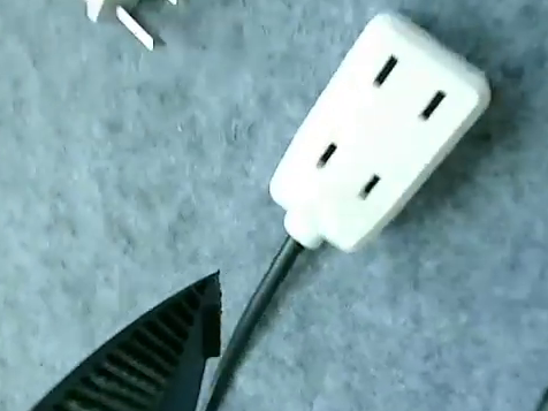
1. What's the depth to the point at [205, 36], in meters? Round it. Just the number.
0.14
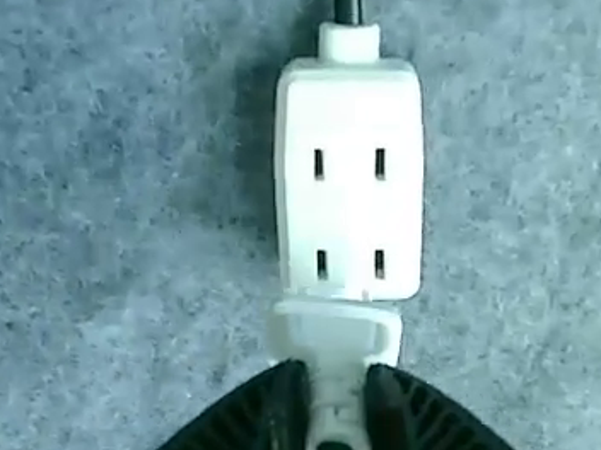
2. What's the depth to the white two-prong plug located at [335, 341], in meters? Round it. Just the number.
0.13
